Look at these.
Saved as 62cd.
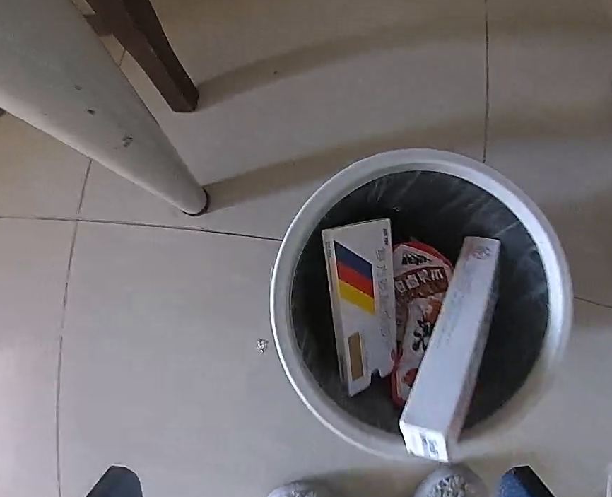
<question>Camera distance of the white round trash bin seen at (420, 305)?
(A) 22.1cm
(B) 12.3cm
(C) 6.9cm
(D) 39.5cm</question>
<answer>(D)</answer>
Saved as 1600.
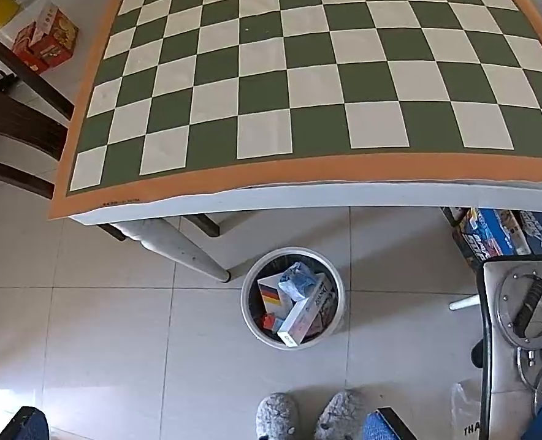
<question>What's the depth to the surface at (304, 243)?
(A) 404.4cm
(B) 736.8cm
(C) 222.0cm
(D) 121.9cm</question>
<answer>(D)</answer>
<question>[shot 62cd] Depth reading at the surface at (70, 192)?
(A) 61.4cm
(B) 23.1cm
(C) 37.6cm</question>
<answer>(A)</answer>
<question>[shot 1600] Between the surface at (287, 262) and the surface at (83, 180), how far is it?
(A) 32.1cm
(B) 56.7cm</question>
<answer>(B)</answer>
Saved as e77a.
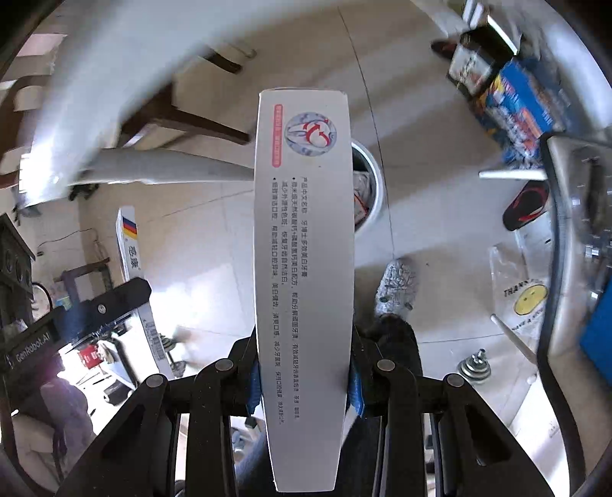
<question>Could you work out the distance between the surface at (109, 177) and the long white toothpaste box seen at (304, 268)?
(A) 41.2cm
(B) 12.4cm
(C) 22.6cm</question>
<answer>(A)</answer>
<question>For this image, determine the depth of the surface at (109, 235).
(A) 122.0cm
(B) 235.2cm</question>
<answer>(A)</answer>
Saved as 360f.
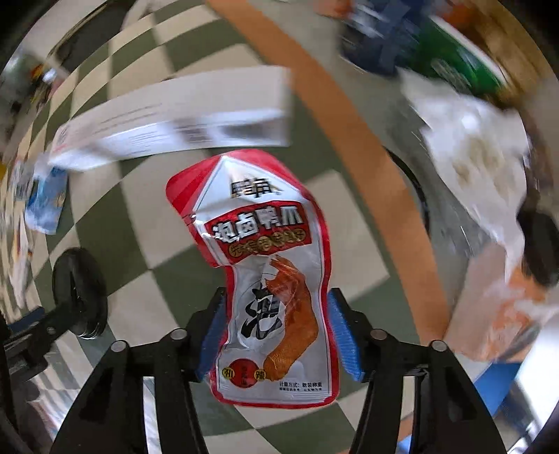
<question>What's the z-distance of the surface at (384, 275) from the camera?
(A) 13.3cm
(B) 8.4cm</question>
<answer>(A)</answer>
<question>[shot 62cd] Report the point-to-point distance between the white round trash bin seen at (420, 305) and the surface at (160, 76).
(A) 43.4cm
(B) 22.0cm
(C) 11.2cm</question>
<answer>(A)</answer>
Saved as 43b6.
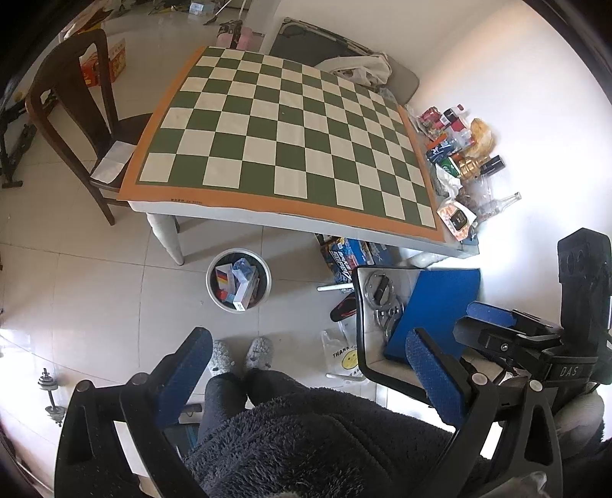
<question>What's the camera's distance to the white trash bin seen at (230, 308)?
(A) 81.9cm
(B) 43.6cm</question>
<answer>(A)</answer>
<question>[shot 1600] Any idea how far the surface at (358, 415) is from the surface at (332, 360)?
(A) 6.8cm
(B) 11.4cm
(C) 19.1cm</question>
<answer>(C)</answer>
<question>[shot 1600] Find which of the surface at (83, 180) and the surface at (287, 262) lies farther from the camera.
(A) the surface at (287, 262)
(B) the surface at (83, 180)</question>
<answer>(A)</answer>
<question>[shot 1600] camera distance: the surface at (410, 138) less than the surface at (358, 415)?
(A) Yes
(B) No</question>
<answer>(A)</answer>
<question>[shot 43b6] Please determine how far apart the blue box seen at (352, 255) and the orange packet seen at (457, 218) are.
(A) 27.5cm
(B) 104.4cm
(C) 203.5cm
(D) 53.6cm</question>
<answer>(D)</answer>
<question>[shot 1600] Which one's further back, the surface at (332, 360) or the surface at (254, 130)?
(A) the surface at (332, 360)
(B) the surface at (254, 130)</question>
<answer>(A)</answer>
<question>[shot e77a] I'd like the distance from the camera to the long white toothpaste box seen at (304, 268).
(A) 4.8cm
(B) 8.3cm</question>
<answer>(B)</answer>
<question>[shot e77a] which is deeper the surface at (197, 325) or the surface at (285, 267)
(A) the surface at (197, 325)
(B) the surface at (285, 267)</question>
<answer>(A)</answer>
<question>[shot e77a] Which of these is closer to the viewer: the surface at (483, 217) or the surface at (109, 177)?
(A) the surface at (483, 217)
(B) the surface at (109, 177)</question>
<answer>(B)</answer>
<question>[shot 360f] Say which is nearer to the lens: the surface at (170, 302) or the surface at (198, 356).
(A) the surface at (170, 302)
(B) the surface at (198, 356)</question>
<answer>(B)</answer>
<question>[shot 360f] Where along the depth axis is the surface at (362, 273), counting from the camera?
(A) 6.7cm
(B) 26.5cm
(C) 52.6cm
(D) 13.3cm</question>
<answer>(D)</answer>
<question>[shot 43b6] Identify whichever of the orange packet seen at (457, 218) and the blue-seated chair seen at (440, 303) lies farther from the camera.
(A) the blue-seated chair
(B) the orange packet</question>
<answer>(A)</answer>
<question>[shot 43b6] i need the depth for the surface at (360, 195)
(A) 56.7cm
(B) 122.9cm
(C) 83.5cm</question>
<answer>(A)</answer>
